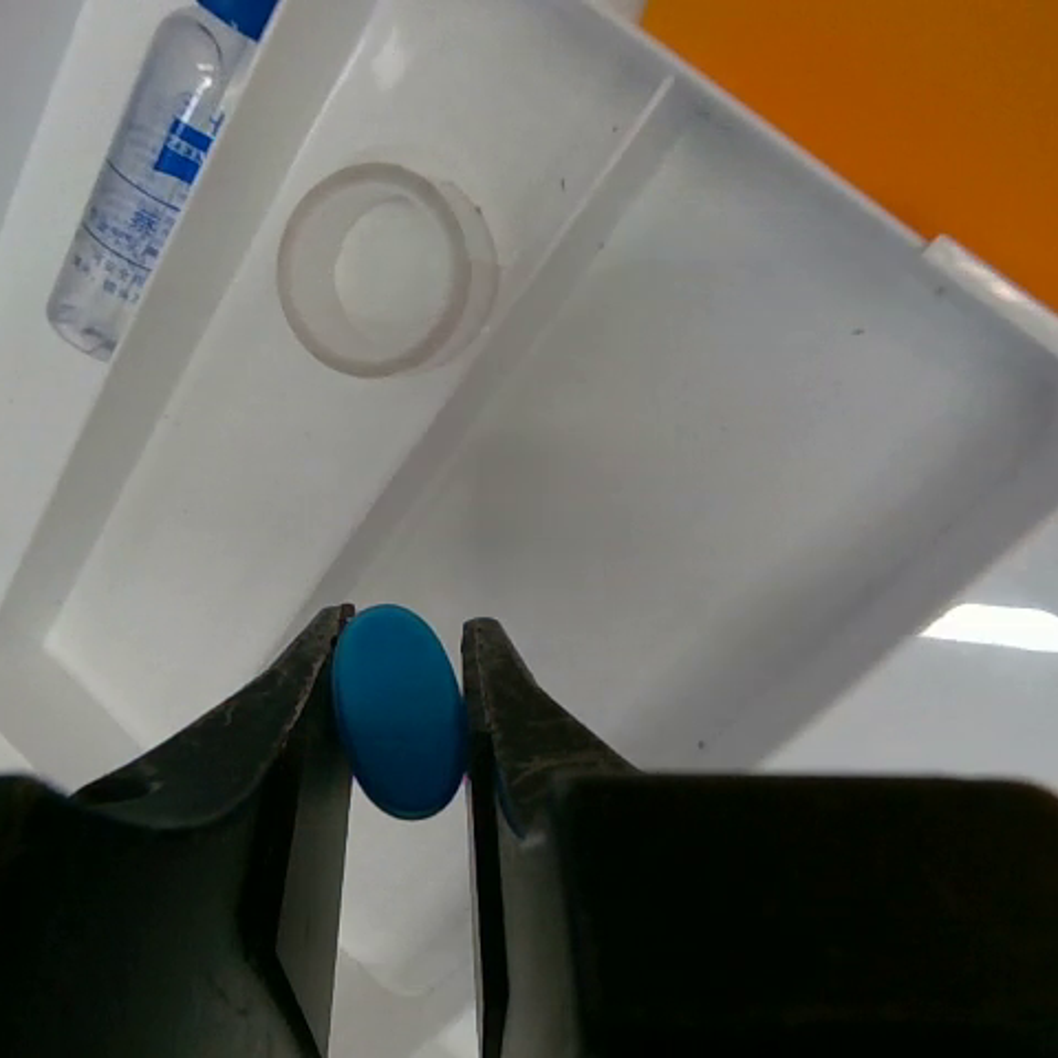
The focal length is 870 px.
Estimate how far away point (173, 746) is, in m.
0.09
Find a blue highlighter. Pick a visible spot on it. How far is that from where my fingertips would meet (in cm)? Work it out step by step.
Where the fingertips would meet: at (415, 634), depth: about 14.9 cm
Blue highlighter: at (402, 715), depth: about 10.5 cm
Forward = object depth - fingertip depth = 10.5 - 14.9 = -4.4 cm
Right of the fingertips: about 0.0 cm
Down from the fingertips: about 0.5 cm
Total distance = sqrt(forward^2 + right^2 + down^2) = sqrt((-4.4)^2 + 0.0^2 + 0.5^2) = 4.4 cm
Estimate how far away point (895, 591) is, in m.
0.19
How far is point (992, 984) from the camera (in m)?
0.03
